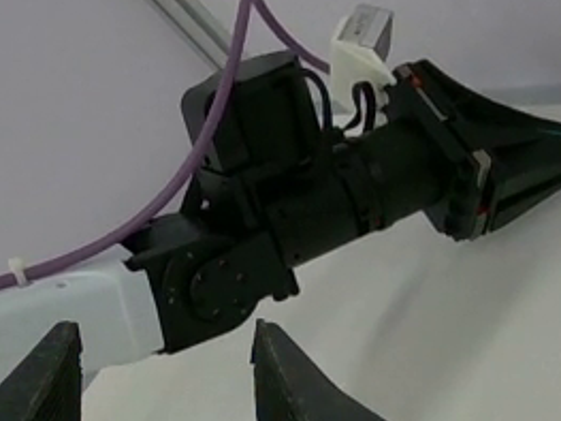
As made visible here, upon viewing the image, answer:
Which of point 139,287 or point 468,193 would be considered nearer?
point 139,287

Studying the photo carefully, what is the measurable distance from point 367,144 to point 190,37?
430 mm

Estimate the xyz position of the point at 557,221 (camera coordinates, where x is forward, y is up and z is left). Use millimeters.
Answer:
(541, -7, -170)

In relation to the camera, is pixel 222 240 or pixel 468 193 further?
pixel 468 193

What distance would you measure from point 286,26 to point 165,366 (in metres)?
0.340

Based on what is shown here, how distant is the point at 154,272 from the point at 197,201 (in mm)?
68

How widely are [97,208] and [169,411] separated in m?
0.259

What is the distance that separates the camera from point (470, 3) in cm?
63.7

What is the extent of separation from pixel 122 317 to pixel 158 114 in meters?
0.479

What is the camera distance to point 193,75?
90.0 centimetres

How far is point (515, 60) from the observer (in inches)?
26.12

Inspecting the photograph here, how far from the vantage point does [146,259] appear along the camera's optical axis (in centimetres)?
43.4

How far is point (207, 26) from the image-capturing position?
87.8 centimetres

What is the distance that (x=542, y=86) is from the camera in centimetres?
66.7

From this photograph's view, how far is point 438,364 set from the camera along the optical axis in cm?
52.5

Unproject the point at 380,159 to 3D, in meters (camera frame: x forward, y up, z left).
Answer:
(0.496, 0.030, -0.057)

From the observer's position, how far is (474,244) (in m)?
0.575

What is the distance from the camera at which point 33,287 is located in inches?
16.66

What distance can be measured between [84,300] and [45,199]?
0.421m

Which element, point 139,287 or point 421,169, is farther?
point 421,169

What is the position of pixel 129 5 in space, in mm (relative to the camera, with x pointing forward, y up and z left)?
(850, 211, 157)
